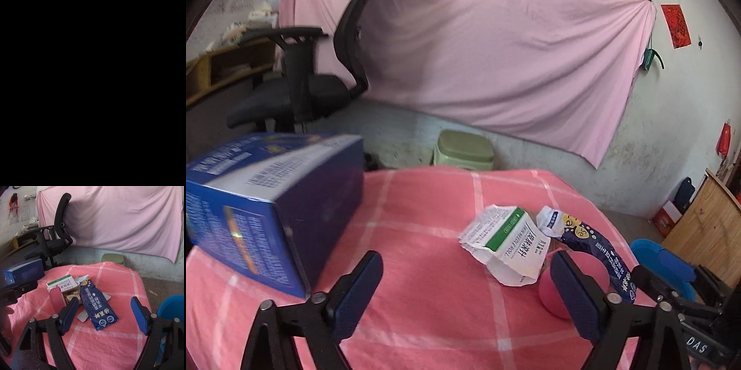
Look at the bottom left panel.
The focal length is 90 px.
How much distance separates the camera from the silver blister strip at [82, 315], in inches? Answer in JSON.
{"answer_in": 5.9}

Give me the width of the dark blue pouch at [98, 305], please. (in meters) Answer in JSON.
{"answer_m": 0.042}

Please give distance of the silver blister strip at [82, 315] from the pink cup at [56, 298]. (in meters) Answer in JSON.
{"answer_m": 0.059}

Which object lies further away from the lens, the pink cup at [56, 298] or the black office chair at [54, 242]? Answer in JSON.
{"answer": "black office chair"}

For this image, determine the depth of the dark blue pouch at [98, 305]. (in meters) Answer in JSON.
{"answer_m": 0.149}

